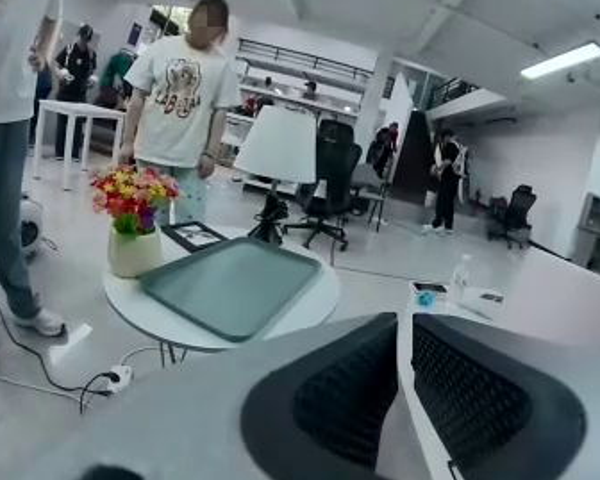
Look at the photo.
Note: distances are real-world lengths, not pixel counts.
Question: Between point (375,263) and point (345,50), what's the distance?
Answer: 3.5 meters

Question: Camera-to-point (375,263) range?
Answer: 2.5 meters

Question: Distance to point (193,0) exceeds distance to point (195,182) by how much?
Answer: 2.0 meters

